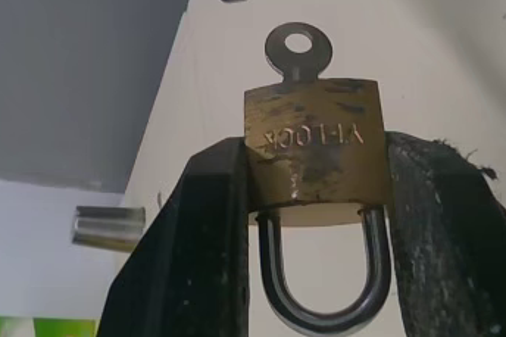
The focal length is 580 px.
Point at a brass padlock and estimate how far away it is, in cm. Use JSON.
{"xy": [316, 139], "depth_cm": 9.4}
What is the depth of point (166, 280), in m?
0.07
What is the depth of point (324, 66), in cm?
11.3
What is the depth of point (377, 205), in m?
0.09
